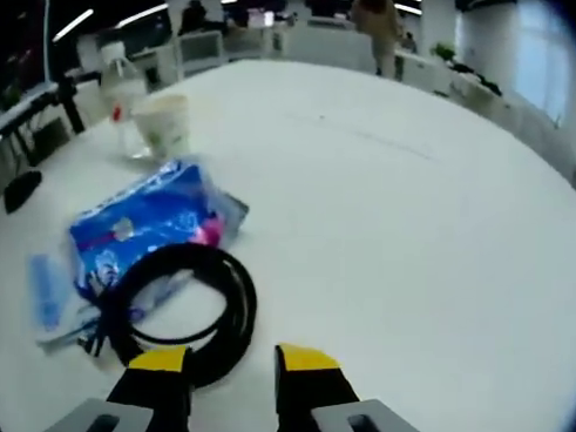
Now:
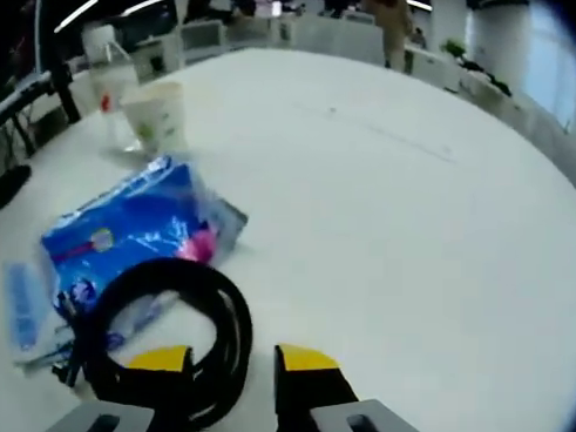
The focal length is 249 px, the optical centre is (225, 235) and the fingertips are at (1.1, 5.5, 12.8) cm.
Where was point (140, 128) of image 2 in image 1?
[150, 136]
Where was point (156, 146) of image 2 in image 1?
[165, 152]
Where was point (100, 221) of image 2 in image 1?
[121, 213]
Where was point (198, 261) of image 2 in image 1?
[208, 244]
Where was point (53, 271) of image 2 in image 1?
[78, 258]
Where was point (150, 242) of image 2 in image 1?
[166, 230]
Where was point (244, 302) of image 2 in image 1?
[249, 279]
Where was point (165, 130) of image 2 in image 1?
[173, 138]
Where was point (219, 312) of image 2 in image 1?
[229, 287]
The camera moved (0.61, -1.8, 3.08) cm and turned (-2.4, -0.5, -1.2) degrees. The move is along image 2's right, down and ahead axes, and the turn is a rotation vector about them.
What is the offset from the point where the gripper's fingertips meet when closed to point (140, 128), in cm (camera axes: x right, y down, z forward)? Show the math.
Same point in image 1: (150, 136)
Lens distortion: too large to triangulate
Depth ≈ 23.9 cm
Right of the camera ≈ -9.1 cm
Down from the camera ≈ -11.5 cm
From the fingertips = (right, down, depth) - fingertips = (-9.1, -11.5, 23.9) - (1.1, 5.5, 12.8) = (-10.2, -17.0, 11.1) cm
Would closing now pinch that exact spot? no
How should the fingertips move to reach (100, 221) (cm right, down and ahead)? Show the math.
Same point in image 1: (121, 213)
Lens distortion: too large to triangulate
Depth ≈ 16.8 cm
Right of the camera ≈ -9.3 cm
Down from the camera ≈ -1.0 cm
From the fingertips = (right, down, depth) - fingertips = (-9.3, -1.0, 16.8) - (1.1, 5.5, 12.8) = (-10.4, -6.5, 4.0) cm
Would closing now pinch that exact spot? no
